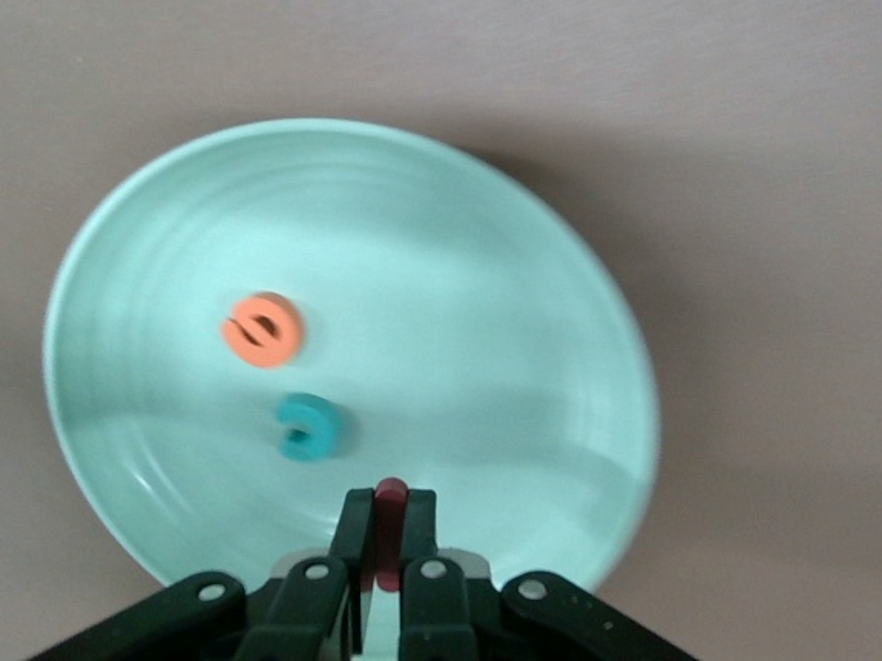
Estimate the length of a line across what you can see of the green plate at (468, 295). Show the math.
True size ≈ 18.9 cm
Opposite edges: (43, 350), (647, 358)
Size in pixels = √((647 − 43)² + (358 − 350)²) = 604 px
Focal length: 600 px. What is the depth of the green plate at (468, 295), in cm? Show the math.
Depth = focal length × true size ÷ size in pixels = 600 × 18.9 ÷ 604 = 18.8 cm
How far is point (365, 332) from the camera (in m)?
0.199
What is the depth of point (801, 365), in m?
0.188
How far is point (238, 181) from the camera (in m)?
0.177
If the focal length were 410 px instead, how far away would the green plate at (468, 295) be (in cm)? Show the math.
Depth = focal length × true size ÷ size in pixels = 410 × 18.9 ÷ 604 = 12.8 cm
